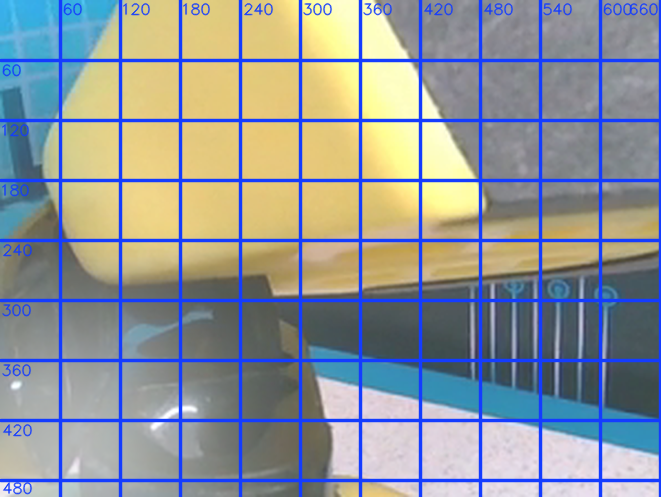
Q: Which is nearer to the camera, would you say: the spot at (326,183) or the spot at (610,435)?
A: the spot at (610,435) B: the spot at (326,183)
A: B
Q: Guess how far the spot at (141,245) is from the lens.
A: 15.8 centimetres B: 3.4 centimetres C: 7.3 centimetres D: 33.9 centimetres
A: C
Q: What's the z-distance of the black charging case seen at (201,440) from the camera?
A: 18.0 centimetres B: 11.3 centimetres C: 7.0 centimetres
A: C
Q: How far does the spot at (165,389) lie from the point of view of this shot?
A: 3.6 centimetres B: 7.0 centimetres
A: B
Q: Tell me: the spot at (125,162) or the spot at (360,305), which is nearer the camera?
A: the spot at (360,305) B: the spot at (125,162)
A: B
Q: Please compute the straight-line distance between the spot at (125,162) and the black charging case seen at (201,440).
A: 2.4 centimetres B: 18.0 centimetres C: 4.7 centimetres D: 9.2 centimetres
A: A
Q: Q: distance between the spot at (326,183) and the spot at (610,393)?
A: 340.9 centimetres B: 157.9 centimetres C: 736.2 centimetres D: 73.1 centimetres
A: D
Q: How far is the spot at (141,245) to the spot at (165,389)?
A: 1.3 centimetres
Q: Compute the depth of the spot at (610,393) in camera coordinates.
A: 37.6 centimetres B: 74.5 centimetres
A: B
